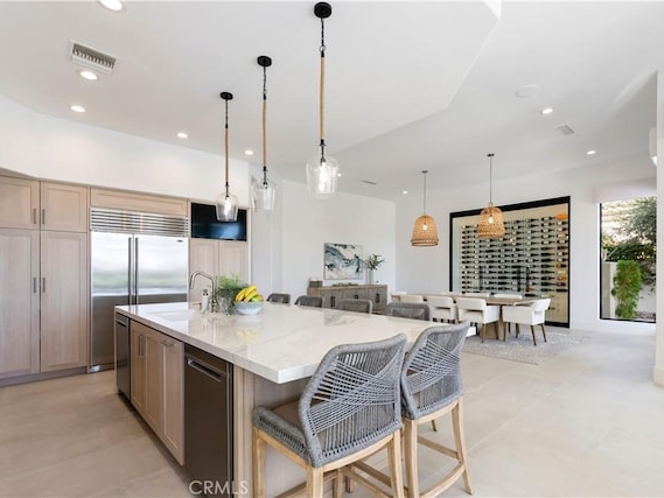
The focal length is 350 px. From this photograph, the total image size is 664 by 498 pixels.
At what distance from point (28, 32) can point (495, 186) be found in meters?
8.14

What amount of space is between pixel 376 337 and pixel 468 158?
16.9 feet

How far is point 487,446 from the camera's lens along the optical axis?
2.43 meters

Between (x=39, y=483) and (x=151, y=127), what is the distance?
11.5ft

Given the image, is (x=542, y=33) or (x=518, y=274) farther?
(x=518, y=274)

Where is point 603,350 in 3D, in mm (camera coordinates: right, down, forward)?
(3914, 1460, 5113)

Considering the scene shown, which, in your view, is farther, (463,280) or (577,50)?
(463,280)

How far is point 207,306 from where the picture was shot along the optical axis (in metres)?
2.99

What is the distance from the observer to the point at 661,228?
11.9 feet

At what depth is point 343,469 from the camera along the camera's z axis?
1816 millimetres

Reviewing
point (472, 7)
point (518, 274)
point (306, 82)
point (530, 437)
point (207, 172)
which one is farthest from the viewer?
point (518, 274)

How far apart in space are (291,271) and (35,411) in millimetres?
4897

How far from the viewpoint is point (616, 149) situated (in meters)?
5.84

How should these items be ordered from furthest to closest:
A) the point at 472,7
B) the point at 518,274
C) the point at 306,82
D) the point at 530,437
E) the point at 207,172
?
the point at 518,274
the point at 207,172
the point at 306,82
the point at 530,437
the point at 472,7

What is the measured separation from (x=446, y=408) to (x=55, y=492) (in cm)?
219

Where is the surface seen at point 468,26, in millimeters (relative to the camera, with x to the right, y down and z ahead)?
(859, -1403, 2230)

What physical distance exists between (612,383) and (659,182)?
2135mm

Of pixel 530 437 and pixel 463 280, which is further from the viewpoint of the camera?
pixel 463 280

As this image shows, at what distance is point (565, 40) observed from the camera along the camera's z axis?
2.87 metres

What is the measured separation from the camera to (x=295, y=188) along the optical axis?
25.3 feet

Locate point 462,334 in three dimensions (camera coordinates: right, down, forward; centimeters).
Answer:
(68, 44, 183)

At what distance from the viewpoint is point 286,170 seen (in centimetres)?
675

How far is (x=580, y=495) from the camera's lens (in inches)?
74.9
